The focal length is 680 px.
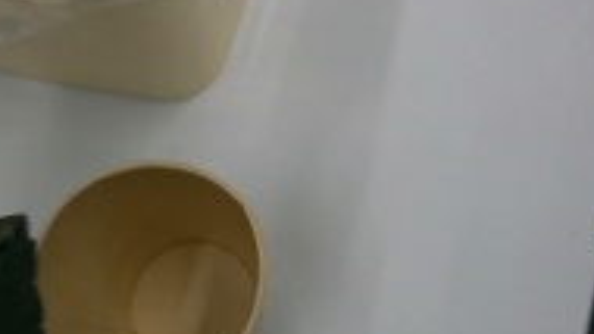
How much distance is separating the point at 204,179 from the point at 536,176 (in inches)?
5.70

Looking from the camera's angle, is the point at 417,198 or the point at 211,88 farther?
the point at 211,88

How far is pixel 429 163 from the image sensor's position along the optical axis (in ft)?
0.937

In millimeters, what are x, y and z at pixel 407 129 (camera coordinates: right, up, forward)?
(46, 15, 291)

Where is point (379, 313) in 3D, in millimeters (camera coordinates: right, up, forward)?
(32, -58, 268)

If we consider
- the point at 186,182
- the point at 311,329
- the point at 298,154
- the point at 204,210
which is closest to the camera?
the point at 186,182

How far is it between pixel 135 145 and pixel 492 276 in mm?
159

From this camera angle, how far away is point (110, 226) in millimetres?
232

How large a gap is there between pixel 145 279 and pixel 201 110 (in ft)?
0.255

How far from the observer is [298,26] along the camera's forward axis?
1.013ft

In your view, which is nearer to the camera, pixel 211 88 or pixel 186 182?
pixel 186 182

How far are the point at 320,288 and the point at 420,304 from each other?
0.131ft

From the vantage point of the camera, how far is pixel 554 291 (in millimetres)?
267

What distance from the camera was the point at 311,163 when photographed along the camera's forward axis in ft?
0.947

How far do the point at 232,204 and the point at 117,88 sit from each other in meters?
0.110

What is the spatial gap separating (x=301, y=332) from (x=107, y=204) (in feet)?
0.314

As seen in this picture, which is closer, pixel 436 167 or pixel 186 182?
pixel 186 182

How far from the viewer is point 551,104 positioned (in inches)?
11.43

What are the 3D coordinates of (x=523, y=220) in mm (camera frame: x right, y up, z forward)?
(90, -22, 276)

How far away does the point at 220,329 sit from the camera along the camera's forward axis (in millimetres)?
269

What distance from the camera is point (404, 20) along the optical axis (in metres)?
0.306

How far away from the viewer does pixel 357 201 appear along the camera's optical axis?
0.282 m

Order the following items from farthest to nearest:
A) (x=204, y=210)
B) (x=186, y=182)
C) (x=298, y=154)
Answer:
1. (x=298, y=154)
2. (x=204, y=210)
3. (x=186, y=182)
